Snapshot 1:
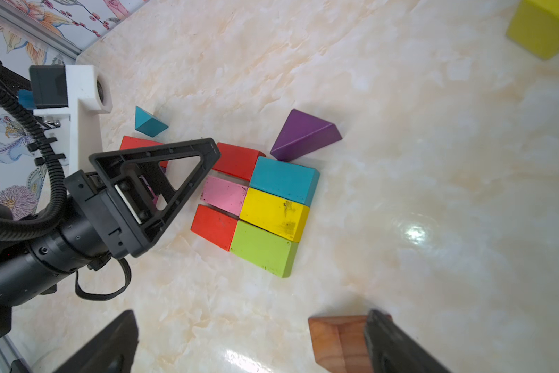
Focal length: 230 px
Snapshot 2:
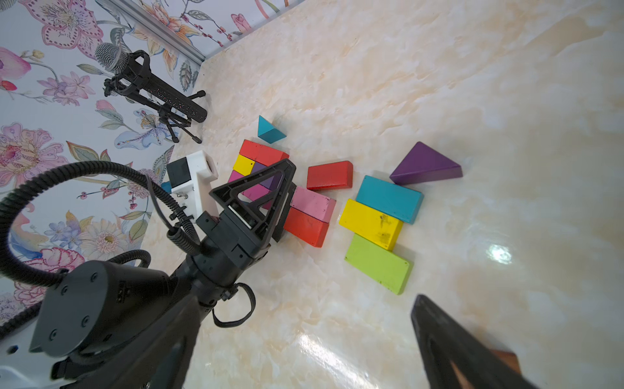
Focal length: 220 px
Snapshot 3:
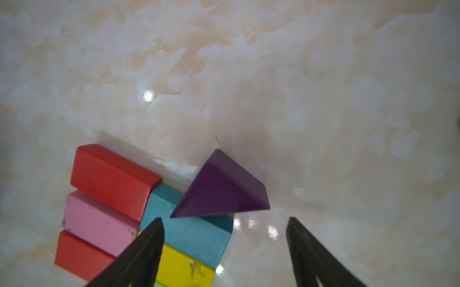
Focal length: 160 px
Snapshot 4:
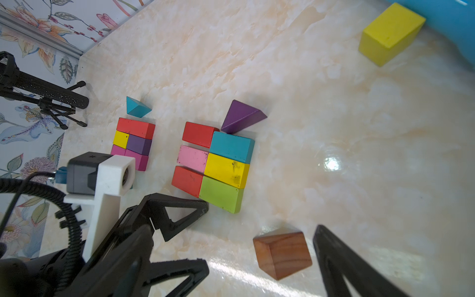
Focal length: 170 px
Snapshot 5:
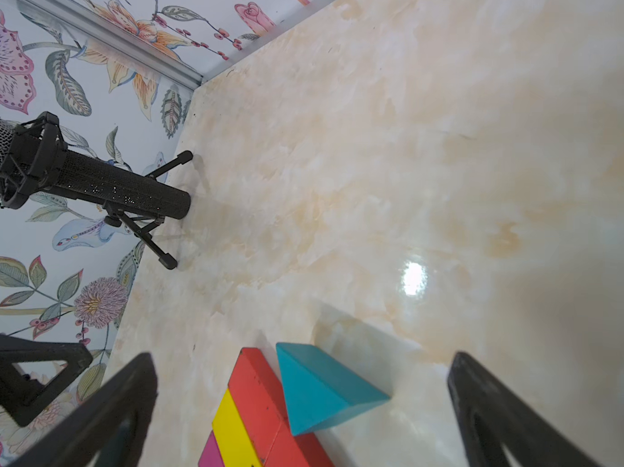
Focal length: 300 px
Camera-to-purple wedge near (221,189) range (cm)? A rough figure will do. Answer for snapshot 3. Looks like 9 cm.
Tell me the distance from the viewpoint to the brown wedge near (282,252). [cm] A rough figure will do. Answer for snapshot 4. About 16 cm.
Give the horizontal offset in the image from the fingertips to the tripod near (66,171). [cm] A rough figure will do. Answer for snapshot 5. Roughly 25 cm left.
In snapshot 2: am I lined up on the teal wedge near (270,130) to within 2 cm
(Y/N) N.
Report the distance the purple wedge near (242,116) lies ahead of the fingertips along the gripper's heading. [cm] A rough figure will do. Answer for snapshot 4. I'd say 13 cm.
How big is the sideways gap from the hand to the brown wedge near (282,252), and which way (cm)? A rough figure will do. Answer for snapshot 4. Roughly 5 cm right.
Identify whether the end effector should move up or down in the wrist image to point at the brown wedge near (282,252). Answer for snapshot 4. Nudge it down.
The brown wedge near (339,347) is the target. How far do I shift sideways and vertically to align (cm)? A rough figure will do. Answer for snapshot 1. Correction is 6 cm right and 6 cm down.
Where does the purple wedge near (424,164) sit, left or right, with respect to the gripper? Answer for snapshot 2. Should be right.
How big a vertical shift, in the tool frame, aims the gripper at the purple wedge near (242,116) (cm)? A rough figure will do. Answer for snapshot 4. Approximately 2 cm up.
